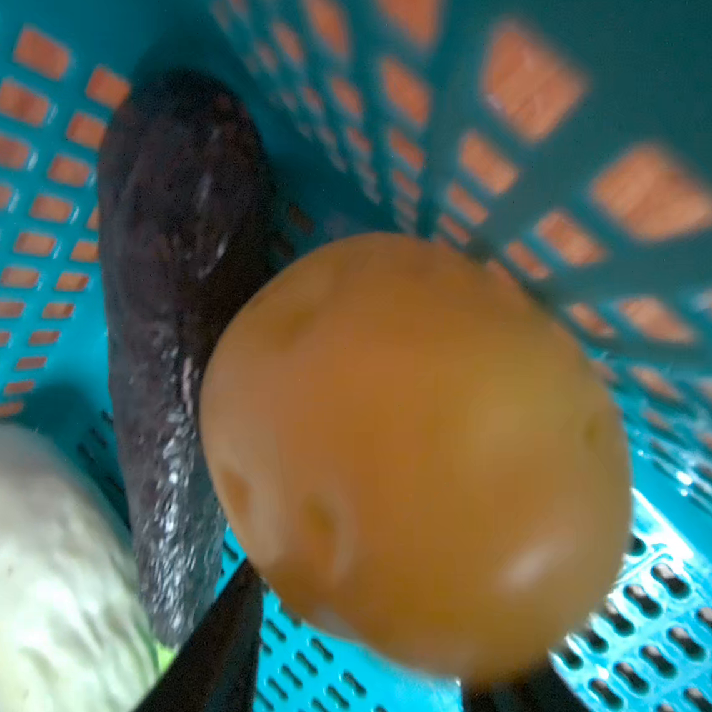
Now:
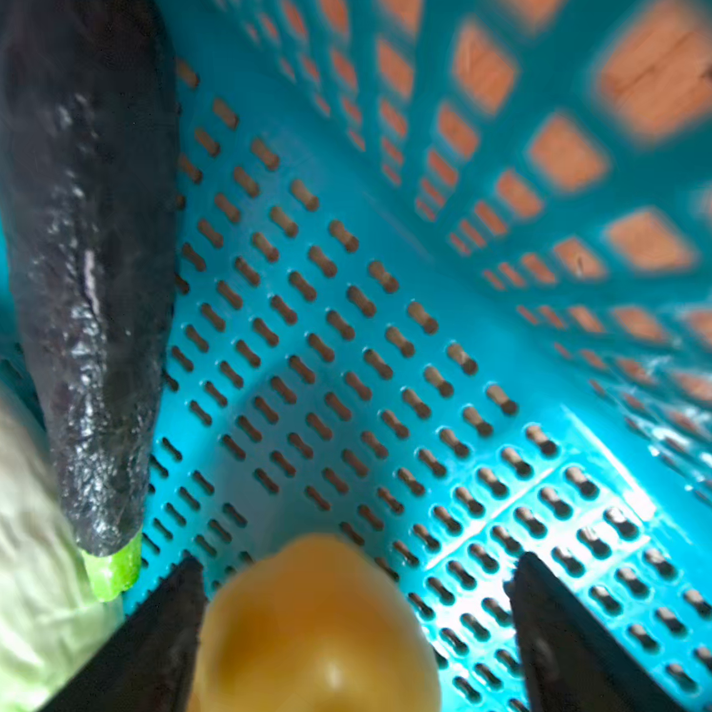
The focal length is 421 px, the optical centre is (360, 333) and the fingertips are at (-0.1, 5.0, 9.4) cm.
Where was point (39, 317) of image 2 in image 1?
[135, 417]
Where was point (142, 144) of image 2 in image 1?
[242, 257]
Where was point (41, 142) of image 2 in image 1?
[155, 265]
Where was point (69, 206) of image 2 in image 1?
[174, 321]
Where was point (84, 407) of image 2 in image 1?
[170, 503]
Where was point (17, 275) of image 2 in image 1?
[118, 378]
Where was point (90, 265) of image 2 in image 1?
[187, 371]
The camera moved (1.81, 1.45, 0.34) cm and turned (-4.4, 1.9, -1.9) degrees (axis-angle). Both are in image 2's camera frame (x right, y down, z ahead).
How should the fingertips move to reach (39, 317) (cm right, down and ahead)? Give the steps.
Match in image 1: (135, 417)
Lens distortion: small
Without the rotation = (135, 417) rotated by (4.4, -1.9, 1.9) degrees = (117, 377)
Shift in x = 117 - 39 = 78 px
Pixels from centre = 117 - 360 = -243 px
Depth = (focal length × move right - pixels from centre × move ahead) / shift = (421 × 1.81 - (-243) × 0.34) / 78 = (762.01 - (-82.62)) / 78 = 844.63 / 78 = 10.8 cm
Right of the camera = (x - centre x) × depth / focal length = (39 - 360) × 10.8 / 421 = -8.2 cm
Down from the camera = (y - centre y) × depth / focal length = (317 - 333) × 10.8 / 421 = -0.4 cm
Offset = (right, down, depth) - fingertips = (-8.2, -0.4, 10.8) - (-0.1, 5.0, 9.4) = (-8.1, -5.4, 1.4) cm
If I closed now, would that point be between the fingertips? no
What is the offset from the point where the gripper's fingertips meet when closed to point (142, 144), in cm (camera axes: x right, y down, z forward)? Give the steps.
Match in image 1: (242, 257)
Lens distortion: small
Without the rotation = (242, 257) rotated by (4.4, -1.9, 1.9) degrees = (228, 218)
Shift in x = 228 - 142 = 86 px
Pixels from centre = 228 - 360 = -132 px
Depth = (focal length × move right - pixels from centre × move ahead) / shift = (421 × 1.81 - (-132) × 0.34) / 86 = (762.01 - (-44.88)) / 86 = 806.89 / 86 = 9.4 cm
Right of the camera ≈ -4.9 cm
Down from the camera ≈ -3.9 cm
Offset = (right, down, depth) - fingertips = (-4.9, -3.9, 9.4) - (-0.1, 5.0, 9.4) = (-4.8, -8.9, 0.0) cm
If I closed now, would that point be between the fingertips? no
